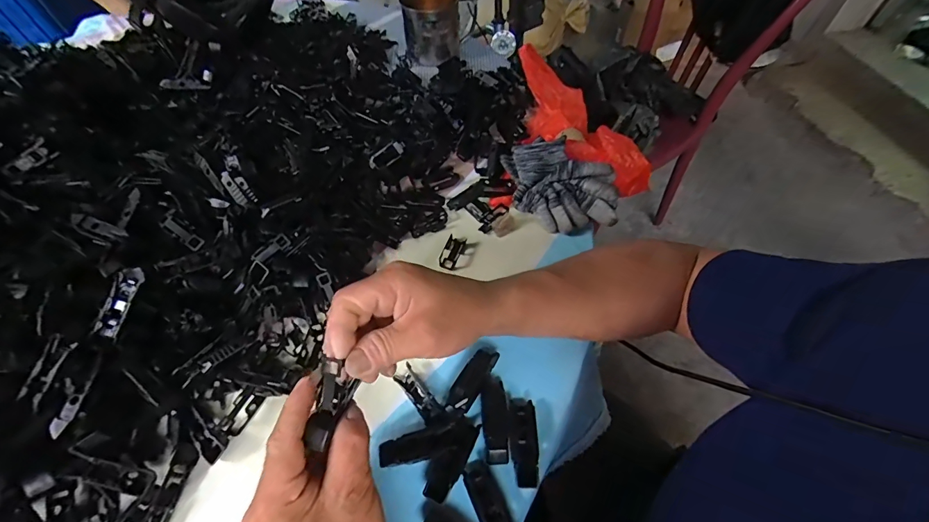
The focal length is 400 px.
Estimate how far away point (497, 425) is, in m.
0.347
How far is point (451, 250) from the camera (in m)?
0.439
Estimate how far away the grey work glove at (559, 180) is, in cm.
46.3
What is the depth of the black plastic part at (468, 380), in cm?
36.6
